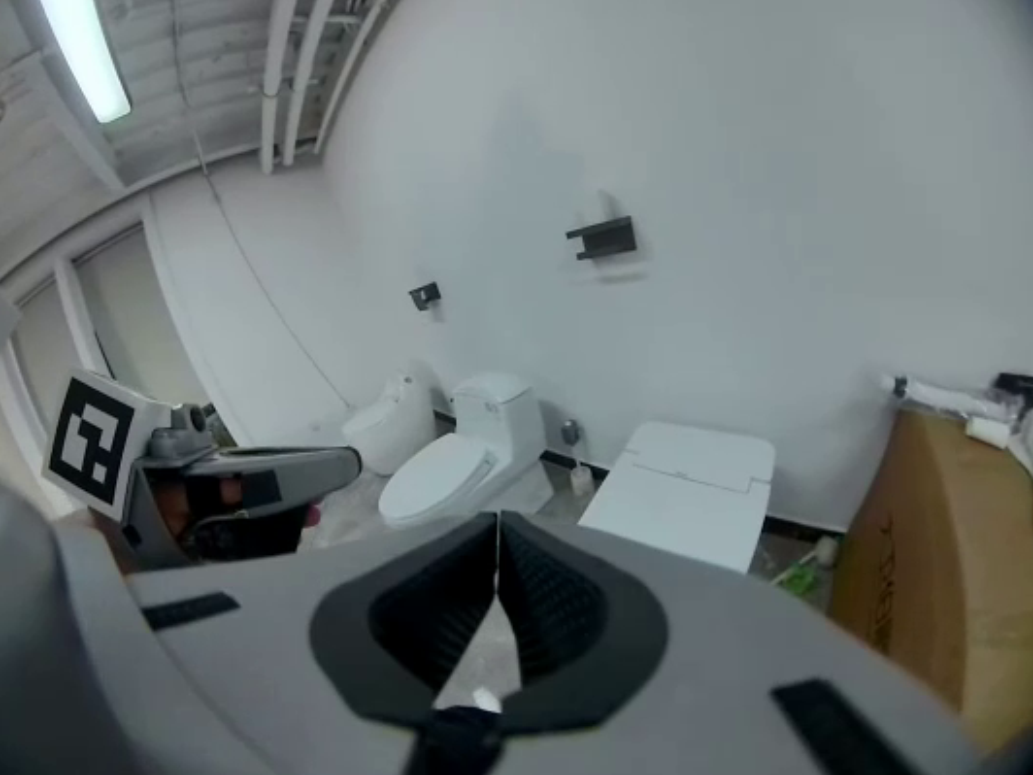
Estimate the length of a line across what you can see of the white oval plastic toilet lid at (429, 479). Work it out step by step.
Physical size ≈ 45.5 cm
Endpoints: (381, 512), (482, 445)
Size in the image = √((482 - 381)² + (512 - 445)²) = 121 px
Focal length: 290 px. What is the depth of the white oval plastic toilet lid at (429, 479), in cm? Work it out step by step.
Depth = focal length × physical size / size in the image = 290 × 45.5 / 121 = 109.0 cm
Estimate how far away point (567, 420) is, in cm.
125.8
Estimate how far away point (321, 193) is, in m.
2.119
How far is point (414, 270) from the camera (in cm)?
169.9
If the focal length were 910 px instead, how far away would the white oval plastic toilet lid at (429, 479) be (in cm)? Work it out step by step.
Depth = focal length × physical size / size in the image = 910 × 45.5 / 121 = 342.2 cm
